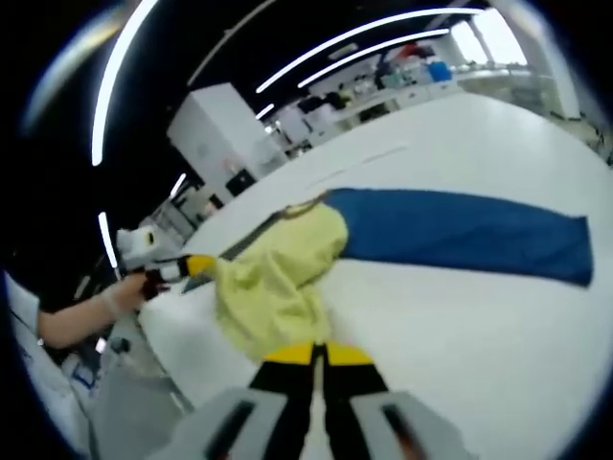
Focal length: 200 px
<question>Give the 3D distance separating the point at (474, 196) and the point at (199, 95).
A: 2103 millimetres B: 3445 millimetres</question>
<answer>B</answer>
<question>camera to the point at (396, 315) distance pls
A: 155 millimetres B: 229 millimetres</question>
<answer>A</answer>
<question>Okay, the point at (199, 95) versus the point at (173, 136): which one's closer to the camera?
A: the point at (199, 95) B: the point at (173, 136)</question>
<answer>A</answer>
<question>If you measured straight from the point at (320, 125) to the point at (396, 315) with a ruler, what would you get?
A: 956 millimetres B: 2515 millimetres C: 4080 millimetres D: 1551 millimetres</question>
<answer>B</answer>
<question>Camera distance of the point at (474, 196)?
A: 82 millimetres B: 181 millimetres C: 38 millimetres D: 17 millimetres</question>
<answer>B</answer>
<question>Work out how far the point at (442, 271) is from the camera's viewpoint.
A: 155 millimetres B: 91 millimetres</question>
<answer>A</answer>
<question>how far is it the point at (442, 271) to the point at (173, 136)
A: 10692 millimetres B: 6426 millimetres C: 3862 millimetres</question>
<answer>C</answer>
<question>Looking at this photo, would you say the point at (298, 292) is nearer to the camera than the point at (320, 125)?
A: Yes B: No</question>
<answer>A</answer>
